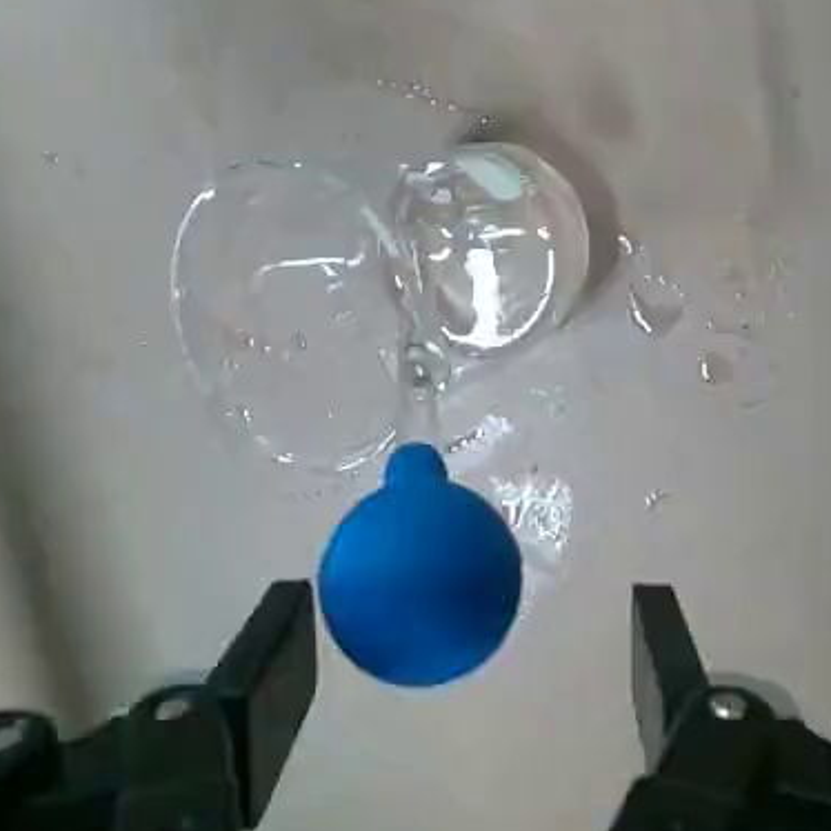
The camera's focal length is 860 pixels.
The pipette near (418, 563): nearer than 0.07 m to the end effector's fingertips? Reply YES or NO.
YES.
